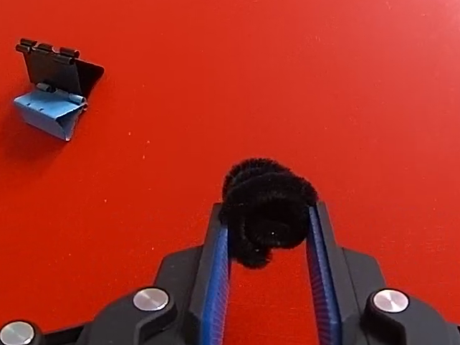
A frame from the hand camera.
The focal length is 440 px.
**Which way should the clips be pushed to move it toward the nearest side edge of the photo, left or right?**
left

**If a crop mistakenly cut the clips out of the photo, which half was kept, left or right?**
right

